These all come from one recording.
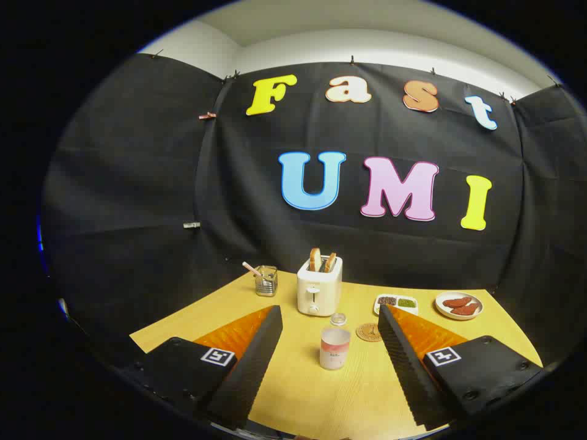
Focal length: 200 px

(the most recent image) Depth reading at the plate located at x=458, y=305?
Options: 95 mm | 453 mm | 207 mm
453 mm

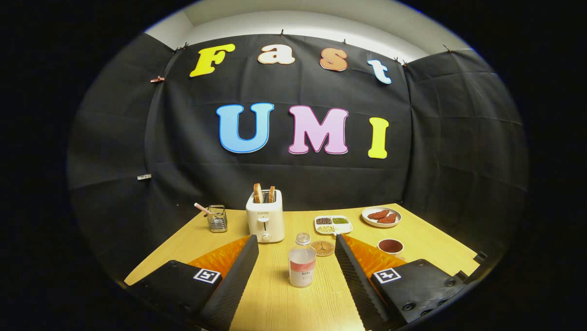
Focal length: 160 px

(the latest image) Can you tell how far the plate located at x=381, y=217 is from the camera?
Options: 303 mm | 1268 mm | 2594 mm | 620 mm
620 mm

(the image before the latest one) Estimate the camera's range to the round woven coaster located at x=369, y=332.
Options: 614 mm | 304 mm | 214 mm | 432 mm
432 mm

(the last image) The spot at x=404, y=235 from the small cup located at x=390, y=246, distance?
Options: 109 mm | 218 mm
218 mm

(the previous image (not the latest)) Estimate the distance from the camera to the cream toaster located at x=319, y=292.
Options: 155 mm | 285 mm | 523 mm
523 mm

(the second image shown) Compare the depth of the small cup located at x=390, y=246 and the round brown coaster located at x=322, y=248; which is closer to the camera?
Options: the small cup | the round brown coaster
the small cup

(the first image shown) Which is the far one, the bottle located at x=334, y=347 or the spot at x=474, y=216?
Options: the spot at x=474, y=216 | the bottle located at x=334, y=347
the spot at x=474, y=216

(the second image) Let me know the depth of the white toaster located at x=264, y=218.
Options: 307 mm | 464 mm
464 mm

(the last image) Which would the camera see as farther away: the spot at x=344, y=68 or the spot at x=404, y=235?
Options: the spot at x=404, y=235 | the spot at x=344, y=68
the spot at x=344, y=68

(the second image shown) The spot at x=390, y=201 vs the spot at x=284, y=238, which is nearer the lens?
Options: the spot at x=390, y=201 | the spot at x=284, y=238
the spot at x=284, y=238

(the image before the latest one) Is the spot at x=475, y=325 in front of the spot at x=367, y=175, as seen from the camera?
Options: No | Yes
Yes

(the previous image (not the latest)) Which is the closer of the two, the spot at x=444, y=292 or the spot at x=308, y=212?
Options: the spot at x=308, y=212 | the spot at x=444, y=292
the spot at x=444, y=292

